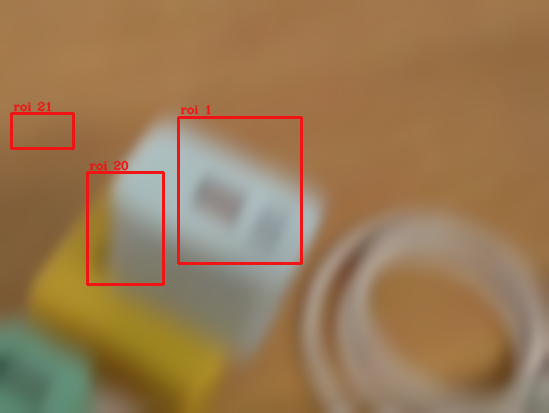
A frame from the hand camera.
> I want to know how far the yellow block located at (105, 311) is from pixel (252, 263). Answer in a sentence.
The 3D distance between the yellow block located at (105, 311) and pixel (252, 263) comes to 6.0 cm.
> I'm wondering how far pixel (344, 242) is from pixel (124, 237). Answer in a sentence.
A straight line from pixel (124, 237) to pixel (344, 242) would be 16.4 cm long.
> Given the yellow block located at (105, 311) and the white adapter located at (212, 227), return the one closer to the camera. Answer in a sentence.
In the comparison between the yellow block located at (105, 311) and the white adapter located at (212, 227), the closer to the camera is the white adapter.
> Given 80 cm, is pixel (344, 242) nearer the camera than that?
yes
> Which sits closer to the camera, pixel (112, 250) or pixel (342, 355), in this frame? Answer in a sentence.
Between pixel (112, 250) and pixel (342, 355), the one that comes first in depth is pixel (112, 250).
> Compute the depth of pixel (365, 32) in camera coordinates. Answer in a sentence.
From the viewpoint of this photo, pixel (365, 32) is 43.8 cm away.
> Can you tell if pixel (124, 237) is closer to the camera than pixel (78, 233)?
yes
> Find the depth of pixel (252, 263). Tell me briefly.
Along the camera's viewing axis, pixel (252, 263) is 19.8 cm out.
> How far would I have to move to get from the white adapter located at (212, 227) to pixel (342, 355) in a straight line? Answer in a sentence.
The distance from the white adapter located at (212, 227) to pixel (342, 355) is 14.9 cm.
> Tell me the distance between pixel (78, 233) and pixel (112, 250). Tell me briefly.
From pixel (78, 233) to pixel (112, 250) it is 3.0 cm.
